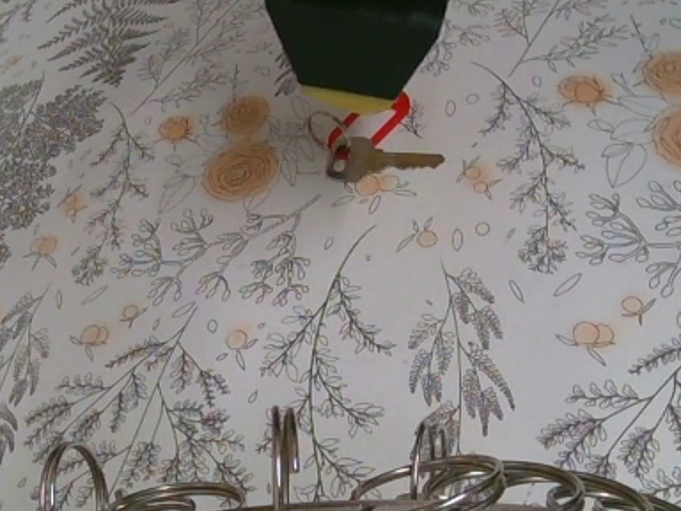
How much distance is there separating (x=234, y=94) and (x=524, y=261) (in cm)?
18.6

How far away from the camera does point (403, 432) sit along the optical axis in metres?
0.24

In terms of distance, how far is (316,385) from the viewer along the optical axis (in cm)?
26.2

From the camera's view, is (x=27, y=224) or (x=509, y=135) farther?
(x=27, y=224)

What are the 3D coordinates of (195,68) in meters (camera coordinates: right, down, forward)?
(-0.084, -0.108, 0.400)

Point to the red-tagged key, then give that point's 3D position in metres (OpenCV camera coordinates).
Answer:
[367, 157], at (0.012, -0.046, 0.330)

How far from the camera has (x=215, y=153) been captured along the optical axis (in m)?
0.35

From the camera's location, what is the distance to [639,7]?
358 millimetres

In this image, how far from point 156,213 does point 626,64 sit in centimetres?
23.0

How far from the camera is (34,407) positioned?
0.28 meters

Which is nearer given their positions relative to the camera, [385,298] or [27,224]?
[385,298]

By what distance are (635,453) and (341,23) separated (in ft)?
0.56

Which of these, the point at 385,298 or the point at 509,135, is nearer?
the point at 385,298

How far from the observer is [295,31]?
0.784ft

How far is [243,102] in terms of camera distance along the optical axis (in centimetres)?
37.3

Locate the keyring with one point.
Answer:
[527, 494]

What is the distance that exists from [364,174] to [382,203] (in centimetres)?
2.0

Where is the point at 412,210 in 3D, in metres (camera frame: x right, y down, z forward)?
(0.030, -0.019, 0.306)

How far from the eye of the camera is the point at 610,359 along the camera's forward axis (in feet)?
0.82
